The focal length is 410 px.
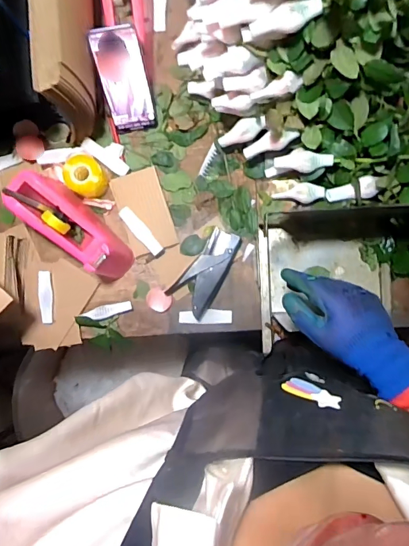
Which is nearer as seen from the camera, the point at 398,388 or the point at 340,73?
the point at 398,388

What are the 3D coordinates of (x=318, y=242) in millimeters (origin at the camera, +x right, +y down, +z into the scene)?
(186, -50, 673)

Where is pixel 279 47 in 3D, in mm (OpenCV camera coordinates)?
(101, -304, 556)

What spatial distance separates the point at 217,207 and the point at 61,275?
0.951 ft

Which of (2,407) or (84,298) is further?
(2,407)

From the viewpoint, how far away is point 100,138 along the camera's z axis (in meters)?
0.697

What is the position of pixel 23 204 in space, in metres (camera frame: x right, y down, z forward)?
(-0.276, -0.105, 0.629)

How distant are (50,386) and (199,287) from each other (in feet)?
2.755

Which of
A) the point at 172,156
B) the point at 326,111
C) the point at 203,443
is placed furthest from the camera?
the point at 172,156

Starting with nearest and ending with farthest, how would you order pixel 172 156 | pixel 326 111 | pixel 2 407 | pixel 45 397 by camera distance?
pixel 326 111, pixel 172 156, pixel 45 397, pixel 2 407

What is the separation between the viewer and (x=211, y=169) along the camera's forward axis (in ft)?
2.294

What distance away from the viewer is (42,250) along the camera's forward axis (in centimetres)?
71.7

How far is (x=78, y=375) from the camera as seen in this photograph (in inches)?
52.81

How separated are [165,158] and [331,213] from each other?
290 mm

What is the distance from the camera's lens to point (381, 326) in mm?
483

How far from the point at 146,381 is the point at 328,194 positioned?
1.255 feet

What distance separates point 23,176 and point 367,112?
519 millimetres

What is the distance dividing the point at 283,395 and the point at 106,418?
16.1 cm

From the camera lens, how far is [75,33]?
0.561 meters

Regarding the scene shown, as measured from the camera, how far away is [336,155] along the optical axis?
2.030 ft

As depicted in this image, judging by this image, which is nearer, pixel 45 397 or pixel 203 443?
pixel 203 443

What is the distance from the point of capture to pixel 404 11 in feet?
1.641

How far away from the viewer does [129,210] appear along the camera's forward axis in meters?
0.696
